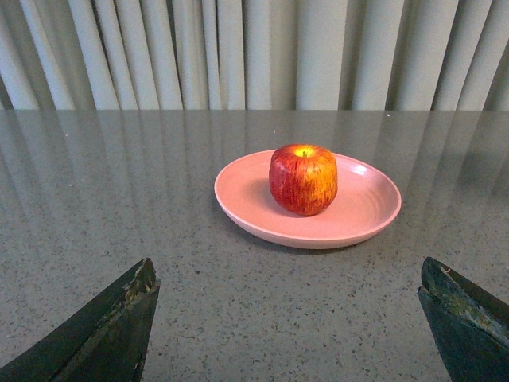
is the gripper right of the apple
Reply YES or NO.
NO
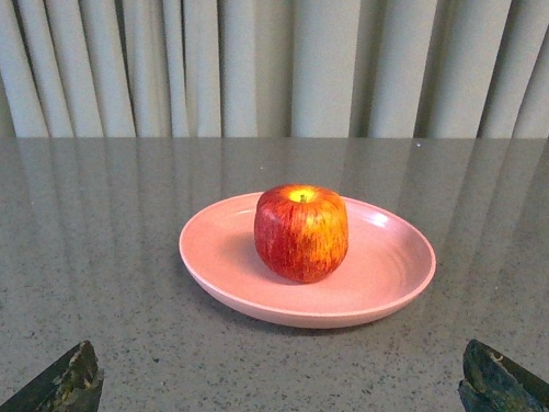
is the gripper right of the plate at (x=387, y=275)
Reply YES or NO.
NO
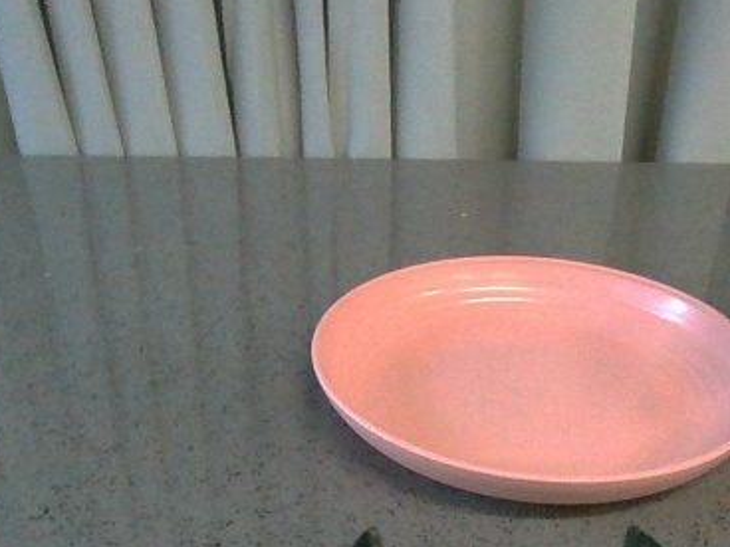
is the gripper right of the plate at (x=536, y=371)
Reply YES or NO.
NO
